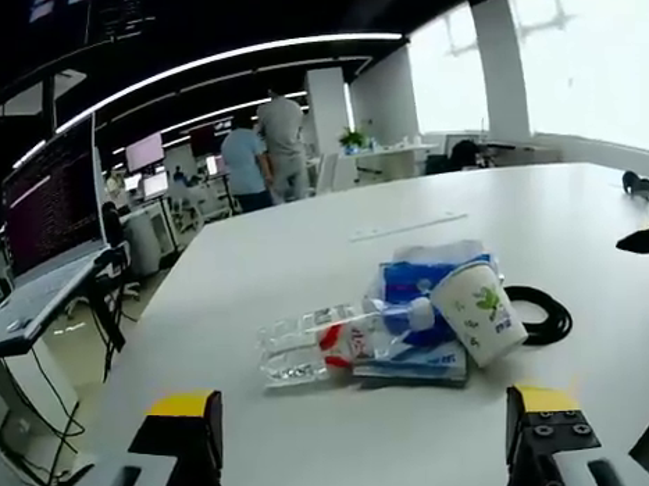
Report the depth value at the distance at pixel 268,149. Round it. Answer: 2.62m.
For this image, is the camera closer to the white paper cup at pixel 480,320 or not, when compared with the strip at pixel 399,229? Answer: Yes.
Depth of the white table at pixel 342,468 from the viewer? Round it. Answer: 0.17m.
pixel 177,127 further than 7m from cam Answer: No.
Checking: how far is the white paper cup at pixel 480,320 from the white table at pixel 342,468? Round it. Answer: 0.16m.
